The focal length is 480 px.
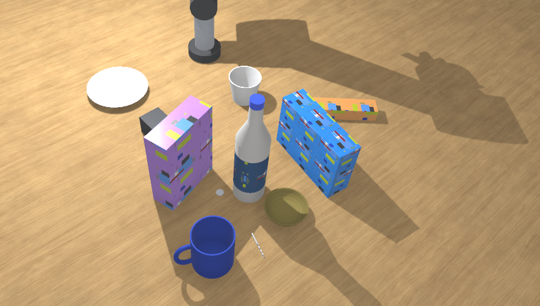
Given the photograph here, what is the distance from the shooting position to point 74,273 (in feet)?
3.220

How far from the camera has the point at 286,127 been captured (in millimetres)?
1190

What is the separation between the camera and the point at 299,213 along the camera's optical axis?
3.666 feet

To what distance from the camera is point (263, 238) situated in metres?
1.074

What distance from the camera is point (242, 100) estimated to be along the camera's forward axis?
1.312 m

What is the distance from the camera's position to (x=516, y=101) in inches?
57.11

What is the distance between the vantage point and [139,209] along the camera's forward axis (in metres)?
1.092

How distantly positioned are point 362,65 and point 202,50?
49.3 centimetres

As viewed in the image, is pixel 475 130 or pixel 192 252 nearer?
pixel 192 252

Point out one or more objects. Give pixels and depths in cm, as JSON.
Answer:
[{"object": "mug", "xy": [210, 241], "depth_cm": 105.1}, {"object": "bowl", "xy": [286, 206], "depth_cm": 112.8}, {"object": "cup", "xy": [244, 80], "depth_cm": 134.8}, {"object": "box", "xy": [349, 108], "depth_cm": 131.2}]

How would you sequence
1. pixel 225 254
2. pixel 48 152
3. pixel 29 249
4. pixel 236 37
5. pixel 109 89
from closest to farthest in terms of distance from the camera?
1. pixel 225 254
2. pixel 29 249
3. pixel 48 152
4. pixel 109 89
5. pixel 236 37

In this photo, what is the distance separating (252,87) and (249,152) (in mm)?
329

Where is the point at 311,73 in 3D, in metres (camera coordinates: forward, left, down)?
(1.447, -0.126, -0.239)

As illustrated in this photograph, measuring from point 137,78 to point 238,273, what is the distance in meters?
0.646

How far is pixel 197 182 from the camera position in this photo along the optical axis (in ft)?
3.739

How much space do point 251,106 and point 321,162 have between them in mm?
271

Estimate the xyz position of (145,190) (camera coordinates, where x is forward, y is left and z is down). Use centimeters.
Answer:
(112.7, 29.2, 8.7)

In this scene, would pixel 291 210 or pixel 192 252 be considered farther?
pixel 291 210
